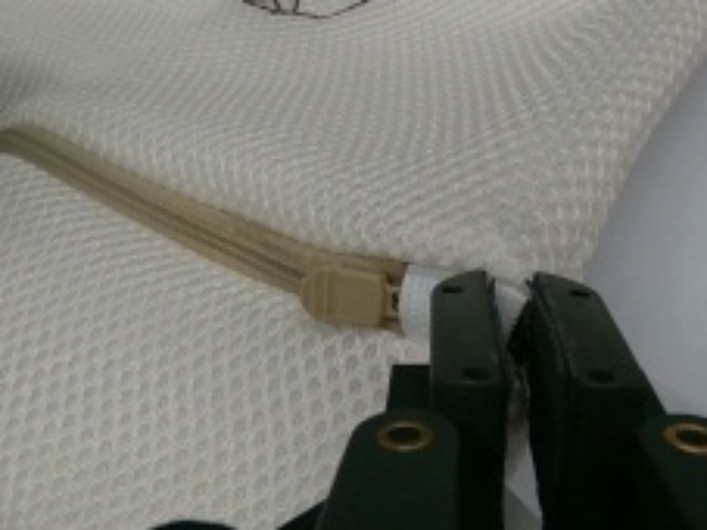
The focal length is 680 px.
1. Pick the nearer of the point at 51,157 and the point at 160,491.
the point at 160,491
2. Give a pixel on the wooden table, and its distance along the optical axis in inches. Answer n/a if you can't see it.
n/a
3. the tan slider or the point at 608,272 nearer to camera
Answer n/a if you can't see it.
the tan slider
